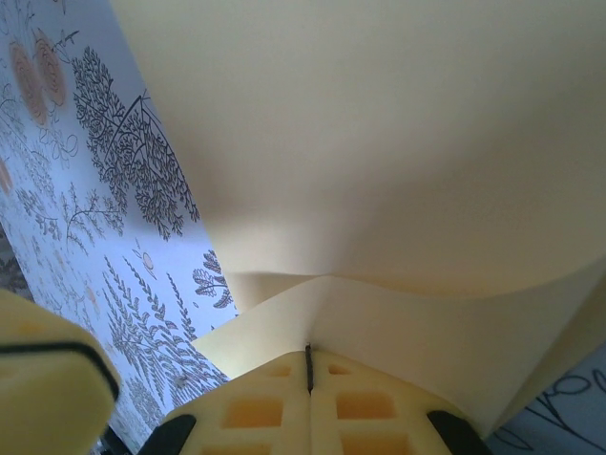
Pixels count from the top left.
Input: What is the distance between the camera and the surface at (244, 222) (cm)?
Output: 9.5 cm
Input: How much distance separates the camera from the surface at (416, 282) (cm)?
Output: 6.5 cm
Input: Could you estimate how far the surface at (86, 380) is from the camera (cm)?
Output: 6.6 cm
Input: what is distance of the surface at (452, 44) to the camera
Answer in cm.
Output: 4.8 cm
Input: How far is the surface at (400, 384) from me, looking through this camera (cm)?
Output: 7.2 cm
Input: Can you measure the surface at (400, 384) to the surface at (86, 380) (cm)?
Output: 5.8 cm
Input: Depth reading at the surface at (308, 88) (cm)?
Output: 6.6 cm
